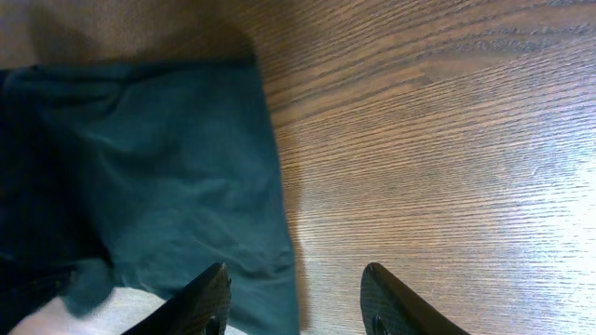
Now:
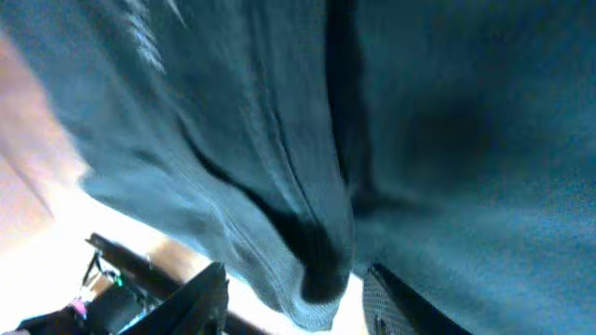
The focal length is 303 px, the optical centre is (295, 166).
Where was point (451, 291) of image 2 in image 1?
[277, 306]
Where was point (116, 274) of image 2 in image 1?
out of view
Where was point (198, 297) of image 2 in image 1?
on the gripper
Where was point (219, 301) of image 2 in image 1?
on the gripper
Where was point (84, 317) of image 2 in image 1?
out of view
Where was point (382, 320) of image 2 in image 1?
on the gripper
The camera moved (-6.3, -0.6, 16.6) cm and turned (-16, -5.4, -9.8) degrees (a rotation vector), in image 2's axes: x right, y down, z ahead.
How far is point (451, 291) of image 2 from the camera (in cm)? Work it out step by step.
Same point in image 1: (277, 306)
Lens distortion: small
Without the rotation = (277, 306) rotated by (16, 5.4, 9.8) degrees = (291, 211)
Shift in x = 291 - 451 = -160 px
Pixels from centre = 291 - 295 = -4 px
Depth = (focal length · move right - pixels from centre · move ahead) / shift = (303 · (-6.3) - (-4) · 16.6) / (-160) = (-1908.9 - (-66.4)) / (-160) = -1842.5 / (-160) = 11.5 cm
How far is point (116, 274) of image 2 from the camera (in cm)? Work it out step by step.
Same point in image 1: out of view, so can't triangulate
Depth ≈ 45.7 cm
